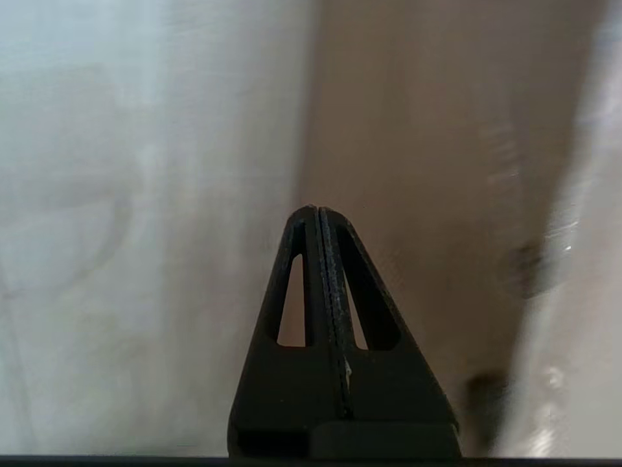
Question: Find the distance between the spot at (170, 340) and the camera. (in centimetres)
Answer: 25.6 cm.

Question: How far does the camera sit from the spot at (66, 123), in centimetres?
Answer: 17.7 cm.

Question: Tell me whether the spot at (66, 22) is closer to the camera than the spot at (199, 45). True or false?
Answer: True.

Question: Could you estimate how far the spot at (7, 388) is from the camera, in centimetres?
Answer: 22.6 cm.

